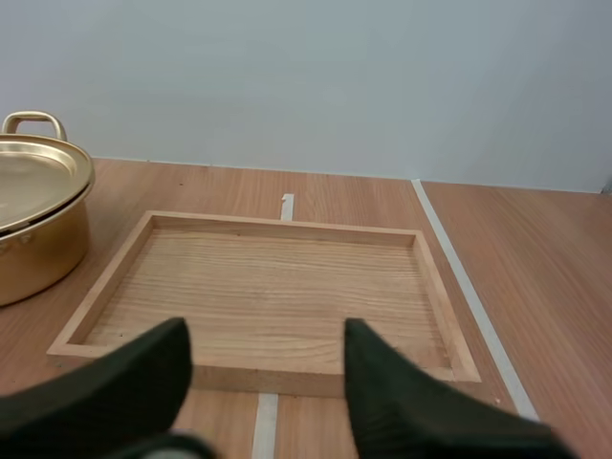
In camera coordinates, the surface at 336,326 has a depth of 10.6 in.
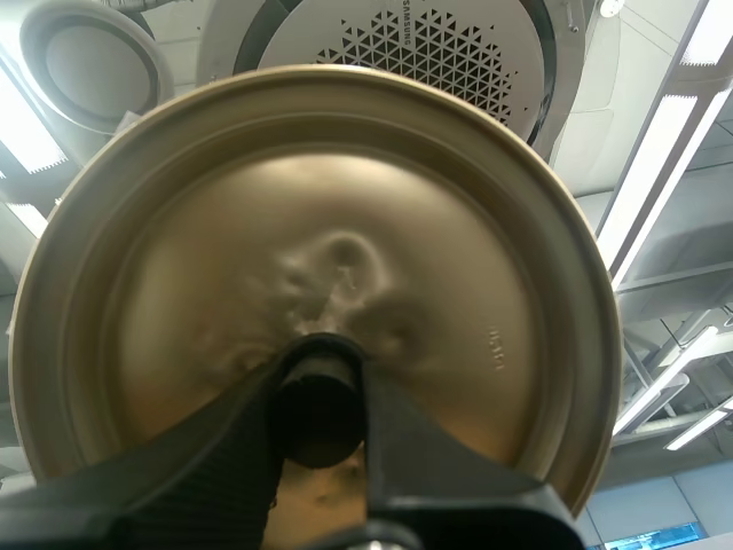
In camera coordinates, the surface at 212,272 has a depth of 5.3 in.
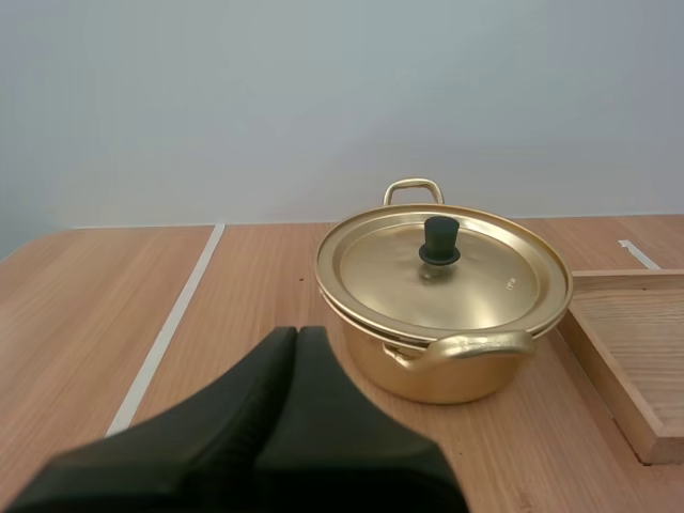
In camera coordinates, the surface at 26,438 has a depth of 10.0 in.
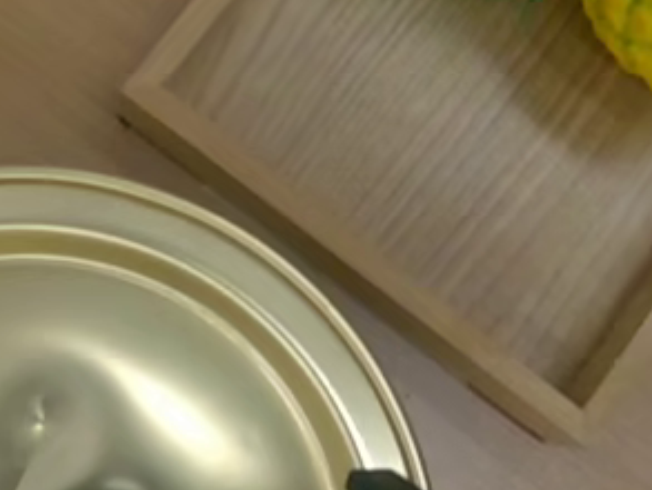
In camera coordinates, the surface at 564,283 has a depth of 10.4 in.
